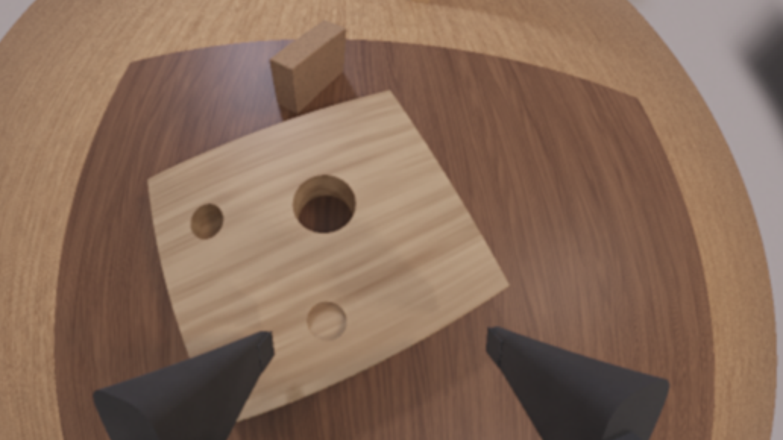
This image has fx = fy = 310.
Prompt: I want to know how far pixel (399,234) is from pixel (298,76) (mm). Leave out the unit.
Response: 140

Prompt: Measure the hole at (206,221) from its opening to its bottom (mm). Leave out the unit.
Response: 18

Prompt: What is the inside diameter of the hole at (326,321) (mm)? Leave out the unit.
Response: 22

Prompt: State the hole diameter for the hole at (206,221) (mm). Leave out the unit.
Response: 24

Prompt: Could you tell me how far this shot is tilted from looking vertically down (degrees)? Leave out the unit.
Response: 23

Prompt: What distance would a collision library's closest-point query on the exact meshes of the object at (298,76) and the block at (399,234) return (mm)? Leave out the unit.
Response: 28

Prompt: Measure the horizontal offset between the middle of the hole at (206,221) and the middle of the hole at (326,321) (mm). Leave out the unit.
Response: 96

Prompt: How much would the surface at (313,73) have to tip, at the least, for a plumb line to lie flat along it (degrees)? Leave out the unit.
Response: 0

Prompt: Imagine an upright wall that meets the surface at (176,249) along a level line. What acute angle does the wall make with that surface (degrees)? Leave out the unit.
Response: 90

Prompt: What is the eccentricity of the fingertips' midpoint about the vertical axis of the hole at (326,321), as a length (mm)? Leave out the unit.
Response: 29

